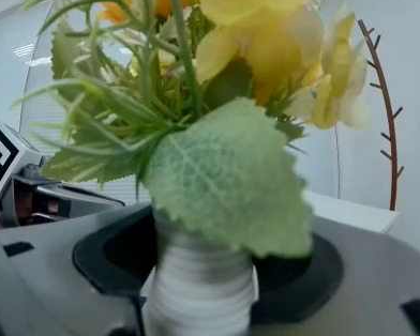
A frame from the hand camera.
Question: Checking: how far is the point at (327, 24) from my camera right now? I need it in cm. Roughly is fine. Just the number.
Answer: 99

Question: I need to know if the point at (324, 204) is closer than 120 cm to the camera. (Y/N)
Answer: Y

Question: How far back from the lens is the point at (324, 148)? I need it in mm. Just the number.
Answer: 1083

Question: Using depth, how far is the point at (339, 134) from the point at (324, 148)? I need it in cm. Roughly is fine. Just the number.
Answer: 21

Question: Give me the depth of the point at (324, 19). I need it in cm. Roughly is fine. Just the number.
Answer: 99

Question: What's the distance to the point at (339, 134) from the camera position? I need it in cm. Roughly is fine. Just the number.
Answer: 109

